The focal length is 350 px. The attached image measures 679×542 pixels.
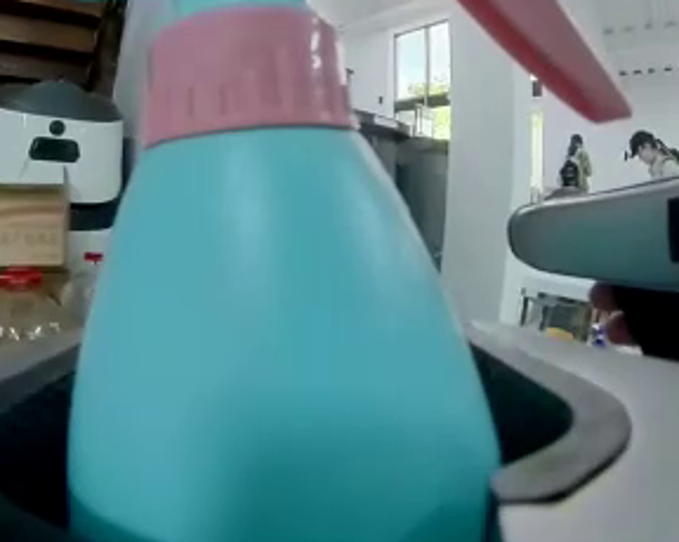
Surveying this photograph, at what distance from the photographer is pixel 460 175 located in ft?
3.929

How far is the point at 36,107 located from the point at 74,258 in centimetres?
51.2

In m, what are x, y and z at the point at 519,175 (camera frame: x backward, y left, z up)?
(-1.108, -0.607, 0.287)

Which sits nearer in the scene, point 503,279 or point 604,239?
point 604,239

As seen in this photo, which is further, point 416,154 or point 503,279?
point 416,154

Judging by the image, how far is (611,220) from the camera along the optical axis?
0.350 feet

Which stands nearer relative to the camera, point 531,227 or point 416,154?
point 531,227

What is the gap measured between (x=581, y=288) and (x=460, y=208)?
0.524 meters

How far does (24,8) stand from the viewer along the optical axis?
1.058 metres

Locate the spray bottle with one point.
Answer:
(281,451)

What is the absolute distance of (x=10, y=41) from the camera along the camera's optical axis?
112.4cm

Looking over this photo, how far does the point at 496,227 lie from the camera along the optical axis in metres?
1.151

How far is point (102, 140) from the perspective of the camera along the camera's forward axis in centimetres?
100.7

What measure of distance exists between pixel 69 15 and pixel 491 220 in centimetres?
226.4

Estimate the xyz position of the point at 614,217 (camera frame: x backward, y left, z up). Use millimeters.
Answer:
(-106, -92, 12)

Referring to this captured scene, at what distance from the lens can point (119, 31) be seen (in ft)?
5.287

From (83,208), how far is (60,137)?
0.253m

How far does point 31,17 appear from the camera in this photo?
113.1 cm
